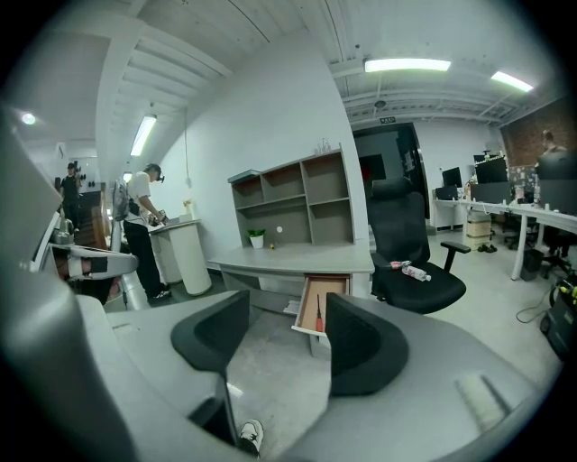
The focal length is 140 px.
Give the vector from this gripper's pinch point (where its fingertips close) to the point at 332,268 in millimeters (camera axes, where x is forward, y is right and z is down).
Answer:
(421, 190, 117)

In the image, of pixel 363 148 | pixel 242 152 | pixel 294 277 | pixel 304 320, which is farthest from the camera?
pixel 363 148

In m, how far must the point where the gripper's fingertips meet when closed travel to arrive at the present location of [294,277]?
0.57

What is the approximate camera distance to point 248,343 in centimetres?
88.6

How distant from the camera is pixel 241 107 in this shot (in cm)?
103.1

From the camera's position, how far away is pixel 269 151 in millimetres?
1005

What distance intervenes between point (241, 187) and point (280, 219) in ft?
1.57

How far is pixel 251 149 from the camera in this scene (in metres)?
1.07

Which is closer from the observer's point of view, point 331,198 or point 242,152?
point 331,198

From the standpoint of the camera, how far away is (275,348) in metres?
0.83

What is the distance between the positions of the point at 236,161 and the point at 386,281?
1.51m

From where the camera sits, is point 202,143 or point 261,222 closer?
point 261,222

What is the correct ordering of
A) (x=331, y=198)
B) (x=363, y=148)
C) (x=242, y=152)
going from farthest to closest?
(x=363, y=148), (x=242, y=152), (x=331, y=198)

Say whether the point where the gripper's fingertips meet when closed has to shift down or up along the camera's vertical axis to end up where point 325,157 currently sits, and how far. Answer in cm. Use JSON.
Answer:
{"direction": "up", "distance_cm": 47.6}

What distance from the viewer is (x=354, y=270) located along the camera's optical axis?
472 mm

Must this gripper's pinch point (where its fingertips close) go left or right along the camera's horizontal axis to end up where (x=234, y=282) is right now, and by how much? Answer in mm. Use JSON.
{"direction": "left", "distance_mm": 403}

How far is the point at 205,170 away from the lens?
1.38 meters

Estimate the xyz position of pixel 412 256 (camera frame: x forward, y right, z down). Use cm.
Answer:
(84.0, 98.6, 23.7)

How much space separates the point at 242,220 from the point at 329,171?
2.625 ft

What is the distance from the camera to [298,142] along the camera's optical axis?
0.89 m

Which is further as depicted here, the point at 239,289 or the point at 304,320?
the point at 239,289

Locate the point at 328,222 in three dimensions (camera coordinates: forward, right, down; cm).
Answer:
(91.9, 28.5, -2.9)

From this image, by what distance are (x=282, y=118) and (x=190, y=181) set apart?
1.44 meters

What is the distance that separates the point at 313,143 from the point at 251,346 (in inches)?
62.53

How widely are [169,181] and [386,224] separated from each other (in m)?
3.12

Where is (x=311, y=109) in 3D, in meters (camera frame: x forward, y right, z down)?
(0.799, 0.175, -0.842)

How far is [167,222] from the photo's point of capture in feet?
3.93
